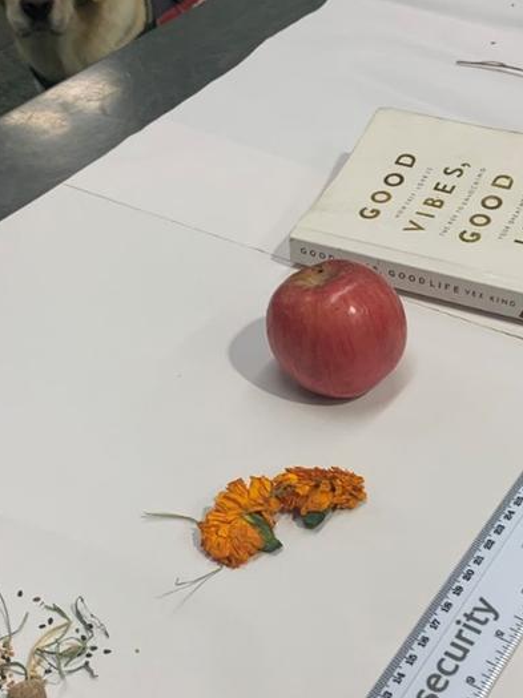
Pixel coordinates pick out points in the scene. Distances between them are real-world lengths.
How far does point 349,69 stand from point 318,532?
623 millimetres

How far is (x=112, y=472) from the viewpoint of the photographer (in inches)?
28.2

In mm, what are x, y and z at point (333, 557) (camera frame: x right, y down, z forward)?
(43, 125, 650)

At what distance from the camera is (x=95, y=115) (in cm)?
113

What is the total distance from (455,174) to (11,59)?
73.7 inches

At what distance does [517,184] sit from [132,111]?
0.44m

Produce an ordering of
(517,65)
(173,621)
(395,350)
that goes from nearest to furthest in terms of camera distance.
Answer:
(173,621)
(395,350)
(517,65)

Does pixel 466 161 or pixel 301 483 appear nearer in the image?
pixel 301 483

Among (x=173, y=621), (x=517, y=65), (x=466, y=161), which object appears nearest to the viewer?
(x=173, y=621)

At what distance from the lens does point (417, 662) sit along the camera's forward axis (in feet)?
1.92

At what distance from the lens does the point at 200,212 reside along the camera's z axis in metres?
0.96

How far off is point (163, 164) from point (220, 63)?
0.22 m

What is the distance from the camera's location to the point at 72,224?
96 cm

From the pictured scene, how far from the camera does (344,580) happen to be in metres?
0.64

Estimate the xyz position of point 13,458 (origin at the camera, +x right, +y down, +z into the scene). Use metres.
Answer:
(-0.16, 0.07, 0.73)

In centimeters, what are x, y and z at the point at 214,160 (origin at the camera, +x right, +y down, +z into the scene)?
(-4, -18, 103)

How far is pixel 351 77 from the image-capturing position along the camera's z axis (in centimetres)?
112

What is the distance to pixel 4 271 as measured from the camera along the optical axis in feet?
3.00

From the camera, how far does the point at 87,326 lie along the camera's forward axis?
2.77 feet

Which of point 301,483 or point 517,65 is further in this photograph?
point 517,65

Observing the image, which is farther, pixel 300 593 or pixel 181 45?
pixel 181 45

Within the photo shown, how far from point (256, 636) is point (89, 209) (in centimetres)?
49

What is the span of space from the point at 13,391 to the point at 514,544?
0.37 m
